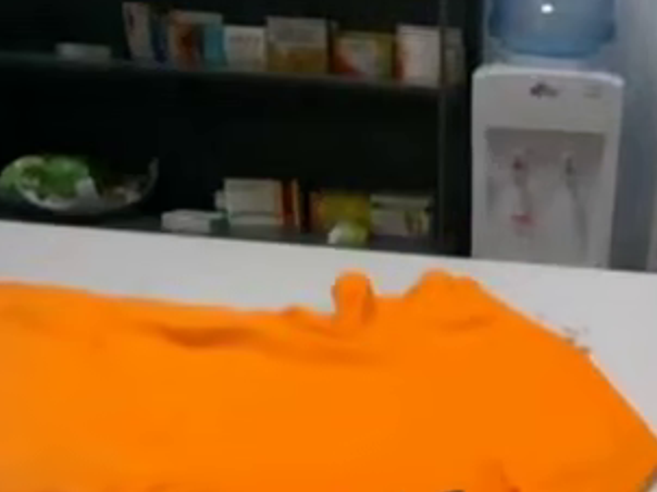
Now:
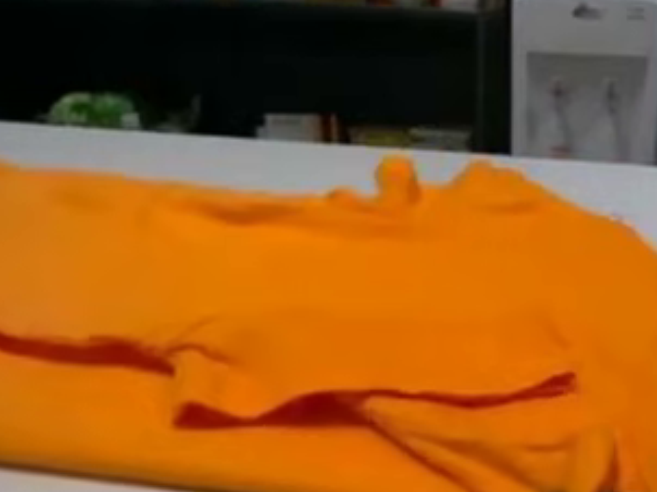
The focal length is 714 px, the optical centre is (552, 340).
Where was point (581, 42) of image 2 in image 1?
[540, 118]
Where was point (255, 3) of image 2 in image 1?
[215, 74]
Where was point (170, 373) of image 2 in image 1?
out of view
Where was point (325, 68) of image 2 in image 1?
[286, 135]
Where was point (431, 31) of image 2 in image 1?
[393, 102]
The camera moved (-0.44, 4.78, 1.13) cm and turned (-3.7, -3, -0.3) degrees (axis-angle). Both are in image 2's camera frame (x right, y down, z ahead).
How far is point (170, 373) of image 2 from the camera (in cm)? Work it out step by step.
Same point in image 1: out of view, so can't triangulate
Depth ~ 29.7 cm
